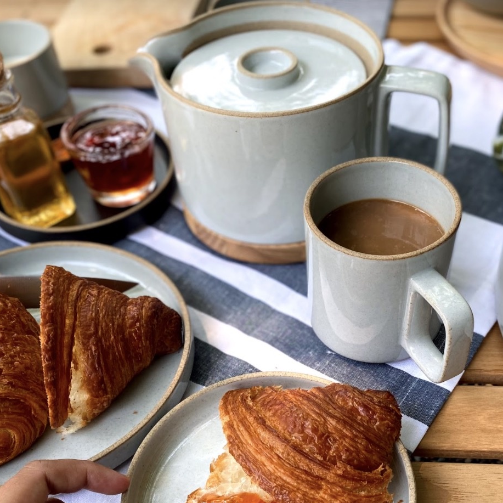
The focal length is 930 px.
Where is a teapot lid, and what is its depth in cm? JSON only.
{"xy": [269, 72], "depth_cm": 53.7}
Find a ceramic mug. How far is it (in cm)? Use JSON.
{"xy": [387, 283], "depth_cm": 48.2}
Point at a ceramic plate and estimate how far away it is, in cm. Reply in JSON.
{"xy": [102, 428], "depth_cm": 50.5}
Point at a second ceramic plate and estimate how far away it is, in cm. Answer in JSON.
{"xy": [188, 473], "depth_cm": 48.5}
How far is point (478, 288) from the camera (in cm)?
58.2
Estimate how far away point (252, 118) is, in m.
0.506
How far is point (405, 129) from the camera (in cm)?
70.3
